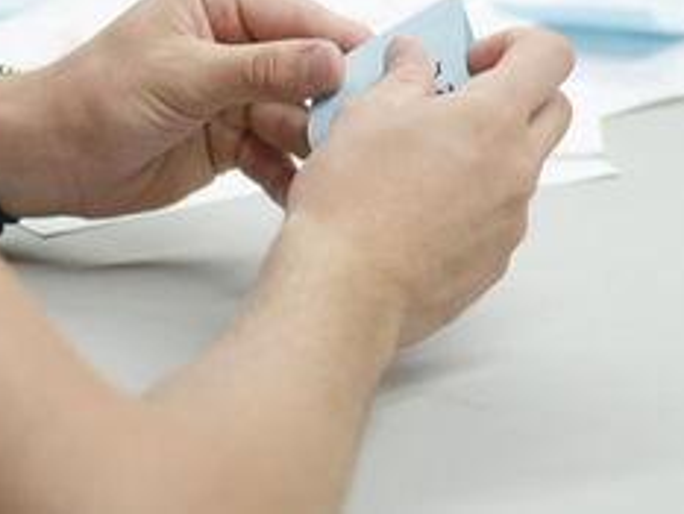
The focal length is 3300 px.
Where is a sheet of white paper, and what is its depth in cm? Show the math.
Position in the image: (248, 189)
Edge pixels: (19, 224), (606, 165)
Span in pixels = sqrt((606 - 19)**2 + (224 - 165)**2) = 590 px
Actual span ~ 23.9 cm
Depth = focal length * actual span / span in pixels = 3300 * 23.9 / 590 = 133.7 cm
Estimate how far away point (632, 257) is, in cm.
126.2
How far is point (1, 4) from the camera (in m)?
1.512
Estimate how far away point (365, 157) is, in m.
1.153
